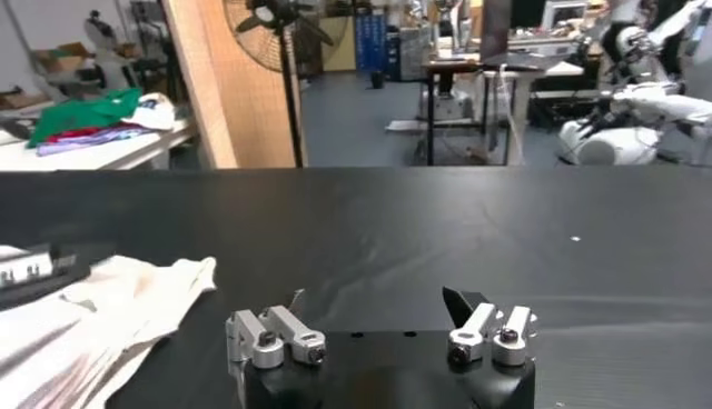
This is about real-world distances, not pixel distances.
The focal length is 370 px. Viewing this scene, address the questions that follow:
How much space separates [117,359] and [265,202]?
0.966 feet

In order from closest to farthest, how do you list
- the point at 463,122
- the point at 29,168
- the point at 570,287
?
the point at 570,287
the point at 29,168
the point at 463,122

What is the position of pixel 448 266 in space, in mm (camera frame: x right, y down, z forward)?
(95, 59, 385)

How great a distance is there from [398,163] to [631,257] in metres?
2.452

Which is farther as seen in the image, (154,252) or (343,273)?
(154,252)

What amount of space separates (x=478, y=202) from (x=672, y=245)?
0.686ft

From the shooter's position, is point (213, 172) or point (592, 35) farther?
point (592, 35)

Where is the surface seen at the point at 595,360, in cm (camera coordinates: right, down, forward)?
(17.8, 11.3, 27.2)

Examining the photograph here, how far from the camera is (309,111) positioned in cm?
452.6

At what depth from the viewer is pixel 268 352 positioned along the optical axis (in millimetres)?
144

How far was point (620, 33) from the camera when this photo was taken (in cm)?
211.1

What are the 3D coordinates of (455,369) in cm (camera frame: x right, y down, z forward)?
(3.8, 6.2, 14.2)

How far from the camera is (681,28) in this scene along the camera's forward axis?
195.1 centimetres

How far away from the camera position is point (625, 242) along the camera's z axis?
1.297ft

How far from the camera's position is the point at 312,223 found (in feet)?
1.594

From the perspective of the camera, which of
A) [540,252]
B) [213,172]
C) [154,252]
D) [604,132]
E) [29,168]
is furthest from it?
[604,132]

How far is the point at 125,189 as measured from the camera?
0.644m

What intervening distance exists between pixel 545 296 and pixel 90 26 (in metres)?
3.098

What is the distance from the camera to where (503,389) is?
0.132m

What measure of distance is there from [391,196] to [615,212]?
0.285m

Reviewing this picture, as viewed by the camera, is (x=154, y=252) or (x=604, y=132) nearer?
(x=154, y=252)

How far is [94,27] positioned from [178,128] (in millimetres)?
2014

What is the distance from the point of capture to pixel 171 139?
108.5 centimetres
